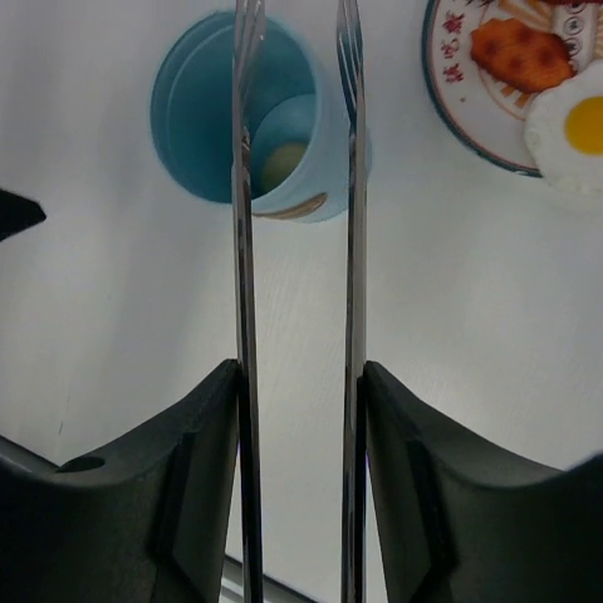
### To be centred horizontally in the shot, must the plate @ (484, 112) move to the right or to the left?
Left

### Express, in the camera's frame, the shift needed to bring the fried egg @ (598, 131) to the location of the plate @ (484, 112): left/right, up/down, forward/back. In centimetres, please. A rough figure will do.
6 centimeters to the left, 3 centimeters up and 3 centimeters forward

